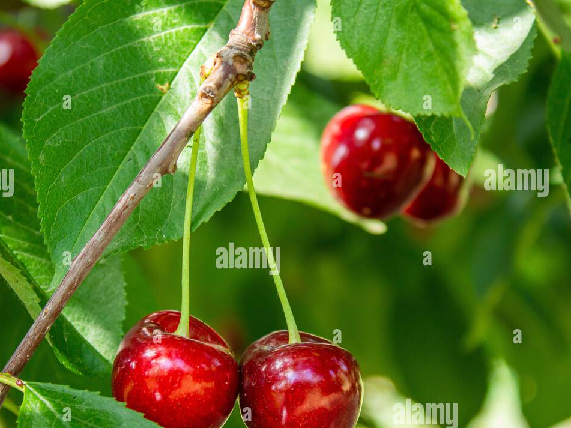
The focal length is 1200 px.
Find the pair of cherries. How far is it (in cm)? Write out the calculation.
Location: (262, 381)
Endpoints: (114, 362), (360, 407)
Span in the image = √((360 − 114)² + (407 − 362)²) = 250 px
Actual span ≈ 5.0 cm
Depth = focal length × actual span ÷ span in the image = 1200 × 5.0 ÷ 250 = 24.0 cm
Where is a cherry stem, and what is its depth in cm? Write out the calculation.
Location: (258, 215)
Endpoints: (235, 89), (291, 342)
Span in the image = √((291 − 235)² + (342 − 89)²) = 259 px
Actual span ≈ 5.2 cm
Depth = focal length × actual span ÷ span in the image = 1200 × 5.2 ÷ 259 = 24.1 cm
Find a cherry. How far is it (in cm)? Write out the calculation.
Location: (176, 378)
Endpoints: (132, 328), (220, 426)
Span in the image = √((220 − 132)² + (426 − 328)²) = 132 px
Actual span ≈ 2.6 cm
Depth = focal length × actual span ÷ span in the image = 1200 × 2.6 ÷ 132 = 23.6 cm
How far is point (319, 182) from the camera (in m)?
0.33
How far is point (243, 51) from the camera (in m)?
0.23
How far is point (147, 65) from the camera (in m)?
0.25
